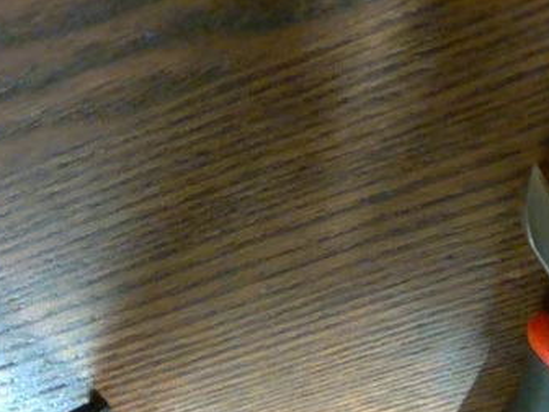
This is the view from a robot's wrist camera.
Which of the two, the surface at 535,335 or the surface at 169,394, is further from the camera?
Probably the surface at 169,394.
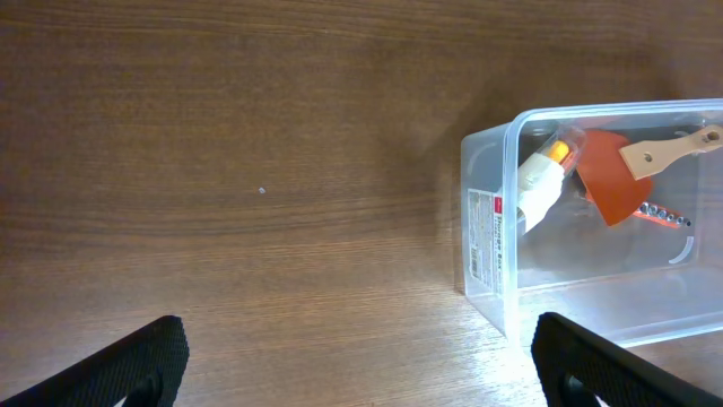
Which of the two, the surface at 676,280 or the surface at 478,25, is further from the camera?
Probably the surface at 676,280.
